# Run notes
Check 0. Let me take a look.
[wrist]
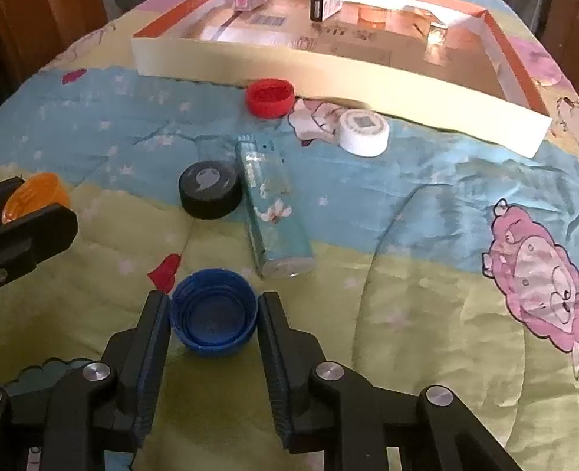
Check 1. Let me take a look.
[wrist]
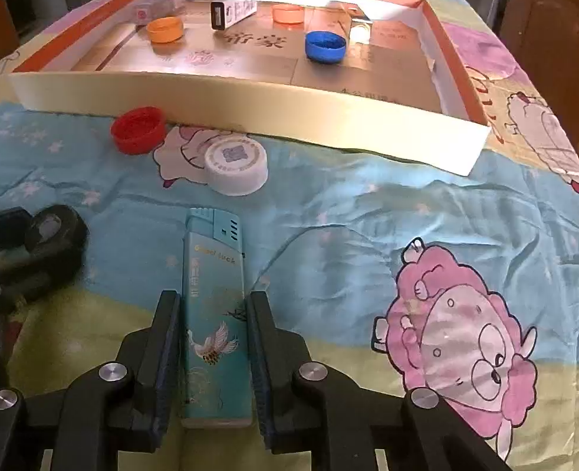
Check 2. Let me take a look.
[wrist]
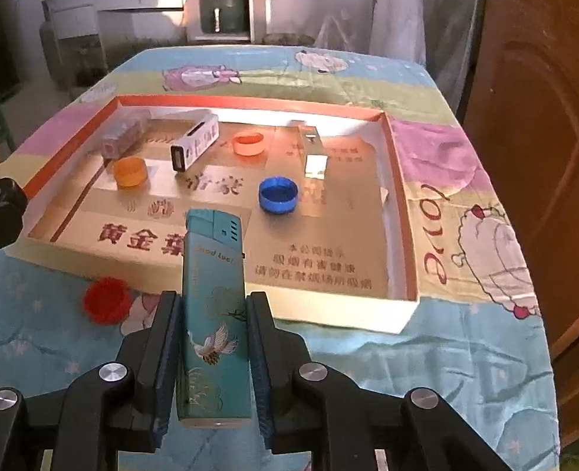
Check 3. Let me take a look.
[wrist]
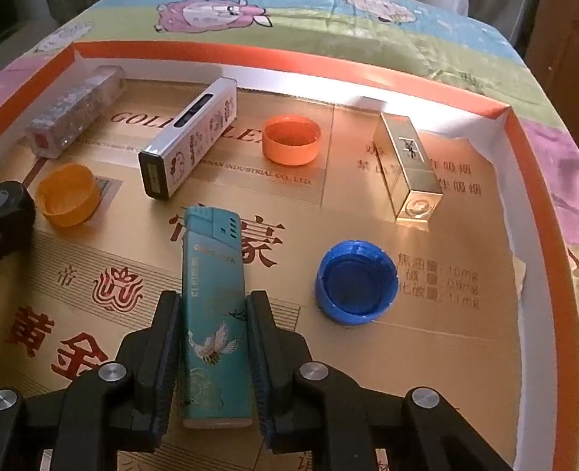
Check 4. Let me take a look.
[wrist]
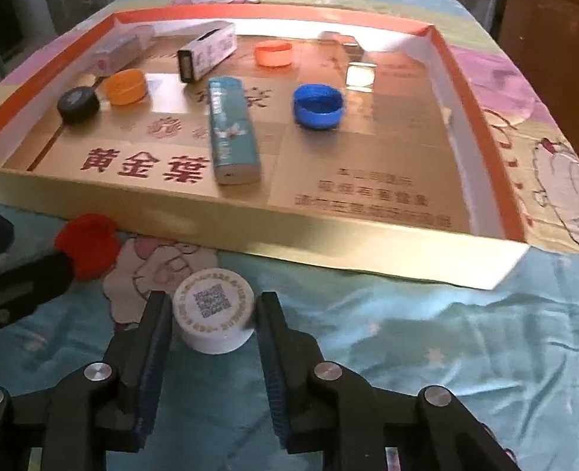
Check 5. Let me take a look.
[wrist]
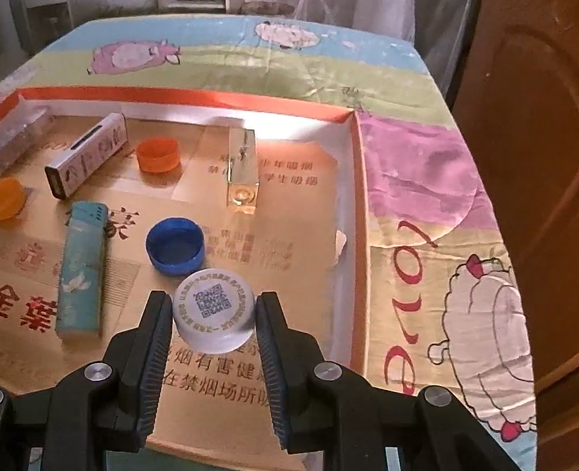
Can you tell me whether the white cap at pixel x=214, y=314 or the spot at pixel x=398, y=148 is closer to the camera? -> white cap at pixel x=214, y=314
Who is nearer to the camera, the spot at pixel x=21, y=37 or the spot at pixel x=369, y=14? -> spot at pixel x=369, y=14
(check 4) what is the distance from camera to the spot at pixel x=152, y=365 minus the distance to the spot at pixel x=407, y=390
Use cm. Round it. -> -4
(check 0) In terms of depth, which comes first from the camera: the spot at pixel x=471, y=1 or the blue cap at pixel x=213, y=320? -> blue cap at pixel x=213, y=320
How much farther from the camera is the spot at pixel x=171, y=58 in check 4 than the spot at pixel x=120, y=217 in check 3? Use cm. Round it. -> 11
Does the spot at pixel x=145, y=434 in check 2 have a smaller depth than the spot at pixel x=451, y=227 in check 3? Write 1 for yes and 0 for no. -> 1
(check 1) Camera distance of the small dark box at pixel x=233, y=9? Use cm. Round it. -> 26
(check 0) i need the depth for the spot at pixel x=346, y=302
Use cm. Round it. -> 14
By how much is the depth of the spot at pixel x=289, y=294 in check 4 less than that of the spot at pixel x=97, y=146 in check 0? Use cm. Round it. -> 5
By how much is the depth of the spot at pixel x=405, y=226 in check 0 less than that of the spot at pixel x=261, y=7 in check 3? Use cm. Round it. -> 16
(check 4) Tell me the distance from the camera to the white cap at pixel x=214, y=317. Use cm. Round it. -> 12
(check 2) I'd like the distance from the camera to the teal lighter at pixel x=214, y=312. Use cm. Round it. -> 12
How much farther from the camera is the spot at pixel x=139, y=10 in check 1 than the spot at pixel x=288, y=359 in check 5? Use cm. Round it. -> 17
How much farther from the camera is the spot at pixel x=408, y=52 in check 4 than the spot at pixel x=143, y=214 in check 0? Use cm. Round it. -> 11
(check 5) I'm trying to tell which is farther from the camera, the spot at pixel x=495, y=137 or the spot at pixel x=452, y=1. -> spot at pixel x=452, y=1
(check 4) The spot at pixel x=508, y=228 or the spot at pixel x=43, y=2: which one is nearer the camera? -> spot at pixel x=508, y=228
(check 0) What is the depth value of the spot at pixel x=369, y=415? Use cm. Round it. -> 7
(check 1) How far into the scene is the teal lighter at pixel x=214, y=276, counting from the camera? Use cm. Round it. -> 13
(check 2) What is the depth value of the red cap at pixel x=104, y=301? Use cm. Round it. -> 20
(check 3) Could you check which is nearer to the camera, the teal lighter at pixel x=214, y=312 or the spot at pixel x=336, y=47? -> teal lighter at pixel x=214, y=312
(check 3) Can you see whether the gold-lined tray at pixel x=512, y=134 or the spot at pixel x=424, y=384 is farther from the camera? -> gold-lined tray at pixel x=512, y=134
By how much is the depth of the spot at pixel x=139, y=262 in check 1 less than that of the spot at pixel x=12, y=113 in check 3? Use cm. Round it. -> 2
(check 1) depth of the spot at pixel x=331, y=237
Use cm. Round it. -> 15
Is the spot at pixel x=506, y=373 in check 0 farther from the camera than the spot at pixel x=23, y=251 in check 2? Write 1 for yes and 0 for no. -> 0
